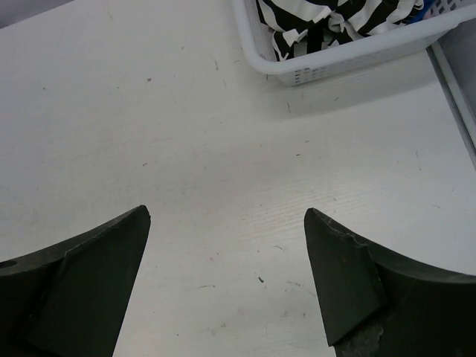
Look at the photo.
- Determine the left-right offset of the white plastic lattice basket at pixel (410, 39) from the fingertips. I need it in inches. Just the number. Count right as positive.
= +6.8
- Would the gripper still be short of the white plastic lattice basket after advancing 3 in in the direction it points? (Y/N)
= Y
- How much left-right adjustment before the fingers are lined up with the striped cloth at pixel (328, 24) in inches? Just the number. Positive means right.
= +4.6
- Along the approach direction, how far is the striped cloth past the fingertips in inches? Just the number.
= 11.9
